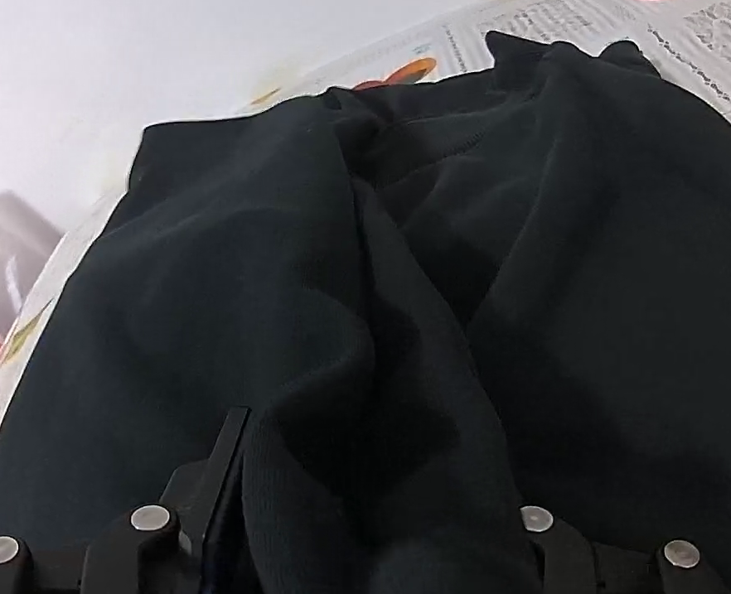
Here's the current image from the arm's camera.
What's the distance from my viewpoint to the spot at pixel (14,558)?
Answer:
Roughly 0.059 m
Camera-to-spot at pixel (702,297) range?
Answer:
Roughly 0.124 m
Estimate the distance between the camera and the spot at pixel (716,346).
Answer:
Roughly 0.113 m
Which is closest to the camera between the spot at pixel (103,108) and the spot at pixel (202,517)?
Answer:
The spot at pixel (202,517)
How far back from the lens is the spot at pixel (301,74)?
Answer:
Roughly 0.451 m
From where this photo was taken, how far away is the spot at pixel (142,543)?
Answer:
Roughly 0.068 m
